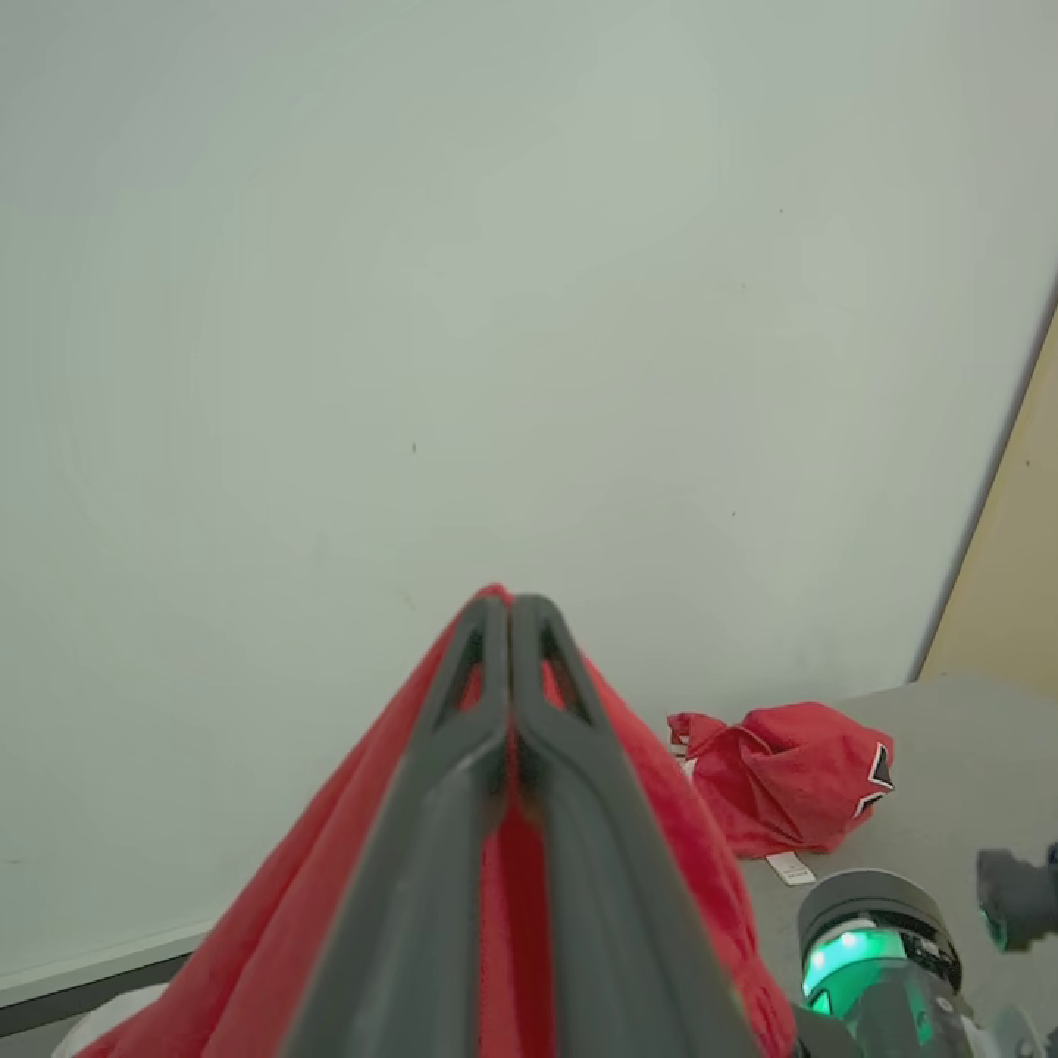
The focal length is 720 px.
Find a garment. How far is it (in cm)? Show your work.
Pixel: (783, 773)
Opposite edges: (778, 707), (792, 853)
Size in pixels = √((792 - 778)² + (853 - 707)²) = 147 px
True size ≈ 11.9 cm
Distance = focal length × true size / size in pixels = 720 × 11.9 / 147 = 58.3 cm
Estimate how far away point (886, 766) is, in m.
0.567
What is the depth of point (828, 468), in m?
1.137
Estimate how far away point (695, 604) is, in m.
1.059
